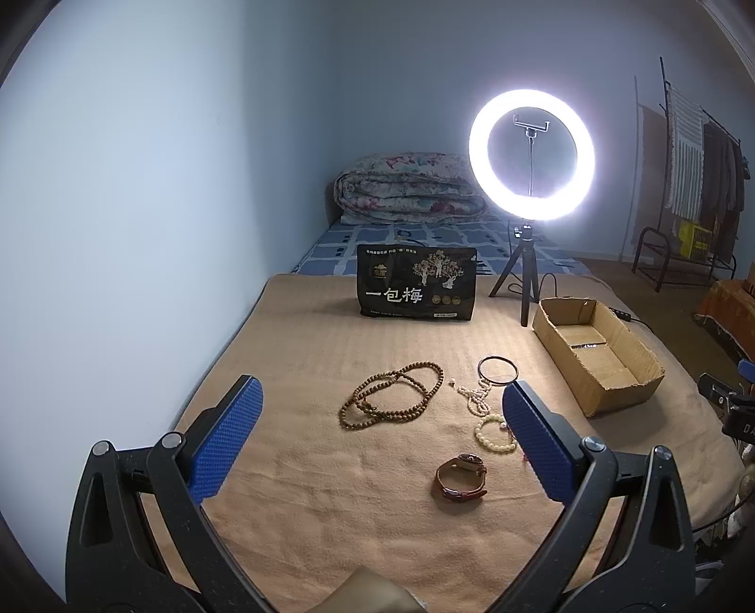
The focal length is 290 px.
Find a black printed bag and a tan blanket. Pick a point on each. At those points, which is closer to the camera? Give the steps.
Black printed bag: pixel (405, 279), depth ≈ 56.7 cm
Tan blanket: pixel (313, 501), depth ≈ 26.2 cm
Depths: 26.2 < 56.7
Closer: tan blanket
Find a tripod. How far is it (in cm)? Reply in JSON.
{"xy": [525, 247], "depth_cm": 54.2}
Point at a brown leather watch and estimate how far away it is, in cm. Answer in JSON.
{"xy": [470, 462], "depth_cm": 28.5}
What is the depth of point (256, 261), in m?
0.655
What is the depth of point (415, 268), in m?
0.556
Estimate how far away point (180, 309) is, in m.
0.392
